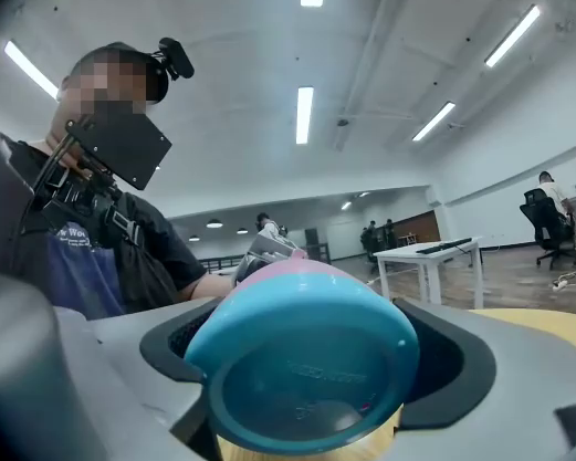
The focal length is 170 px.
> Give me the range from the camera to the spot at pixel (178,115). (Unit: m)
approximately 2.97 metres
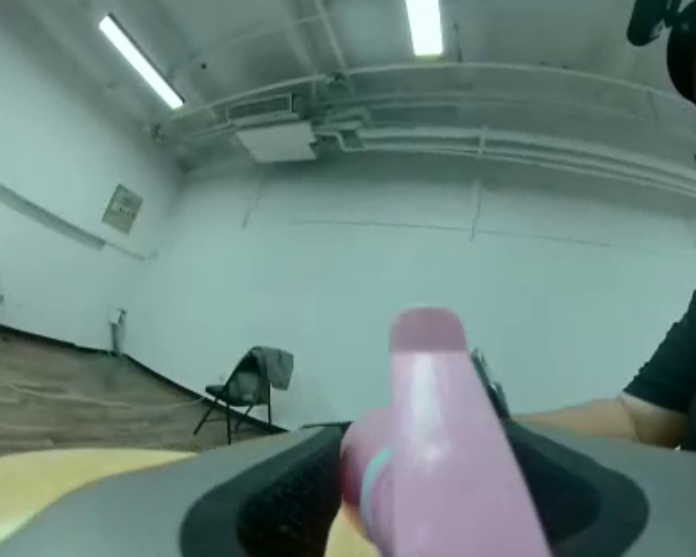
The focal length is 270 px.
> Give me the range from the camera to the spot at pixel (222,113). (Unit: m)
approximately 3.79 metres
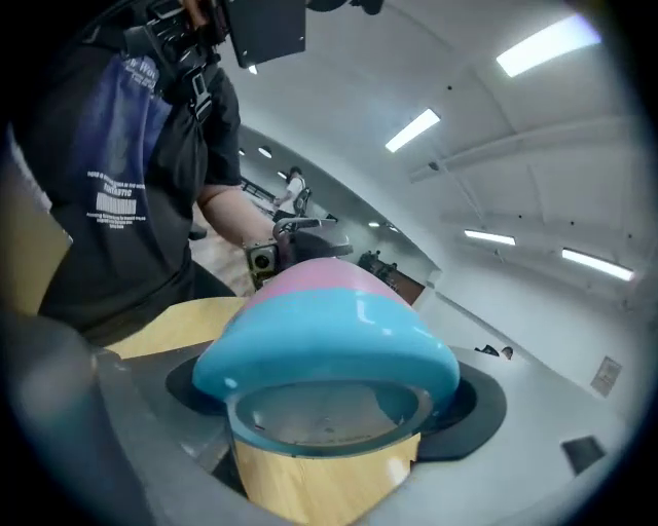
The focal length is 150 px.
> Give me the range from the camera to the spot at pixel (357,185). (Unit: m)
approximately 4.19 metres
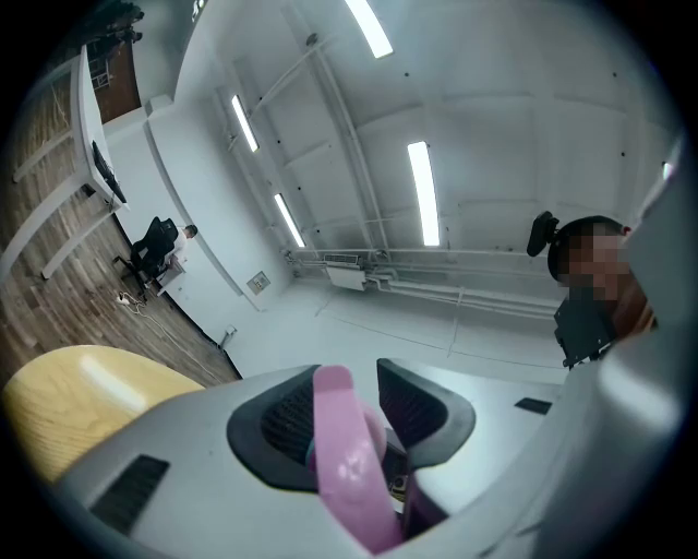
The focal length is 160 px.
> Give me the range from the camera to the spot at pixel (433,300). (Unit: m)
approximately 3.35 metres
